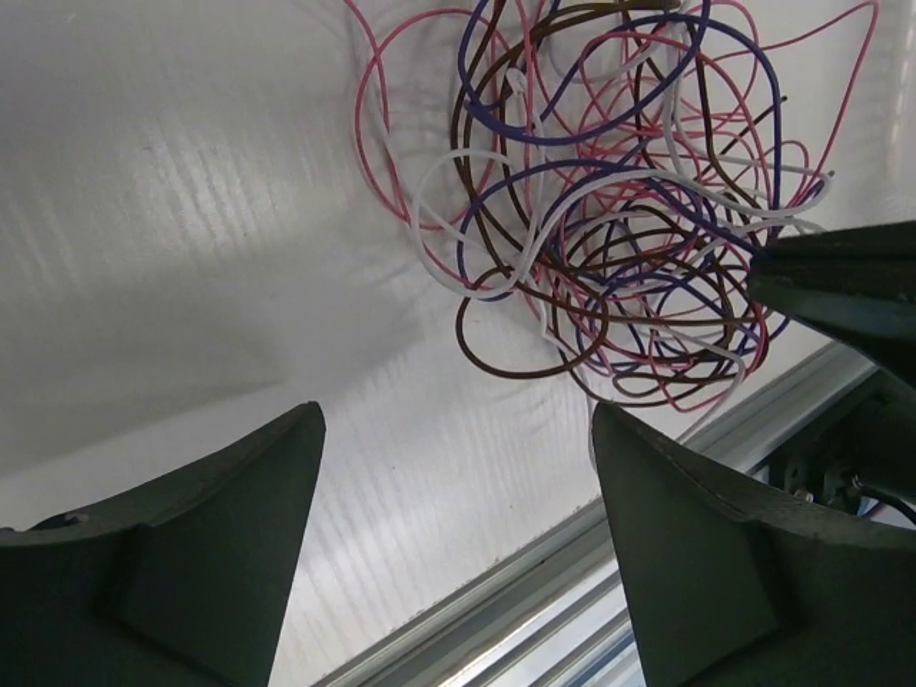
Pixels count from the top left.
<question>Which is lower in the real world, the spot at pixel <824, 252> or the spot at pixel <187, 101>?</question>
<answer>the spot at pixel <187, 101></answer>
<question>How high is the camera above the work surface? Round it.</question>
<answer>15 centimeters</answer>
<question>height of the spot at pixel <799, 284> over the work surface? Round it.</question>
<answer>9 centimeters</answer>
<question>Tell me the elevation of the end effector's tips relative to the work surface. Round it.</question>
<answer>3 centimeters</answer>
